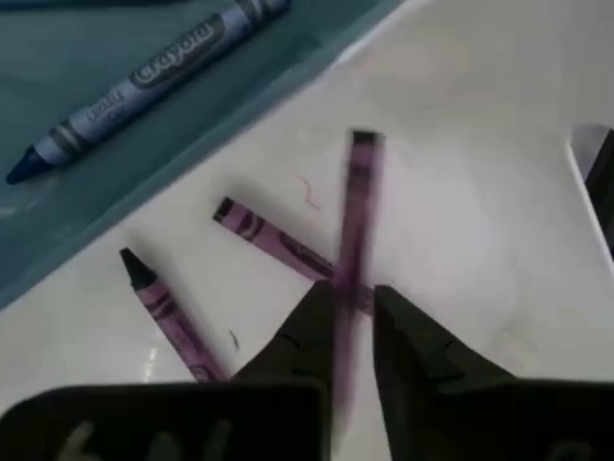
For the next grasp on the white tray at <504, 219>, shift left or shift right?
Right.
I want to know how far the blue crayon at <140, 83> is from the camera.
10.6 cm.
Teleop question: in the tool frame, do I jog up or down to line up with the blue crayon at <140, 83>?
Up.
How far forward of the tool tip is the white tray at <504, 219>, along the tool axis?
3.6 cm.
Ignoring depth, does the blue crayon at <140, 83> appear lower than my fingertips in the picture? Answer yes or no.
No.
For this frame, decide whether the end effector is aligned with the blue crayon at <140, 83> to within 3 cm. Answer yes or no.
No.
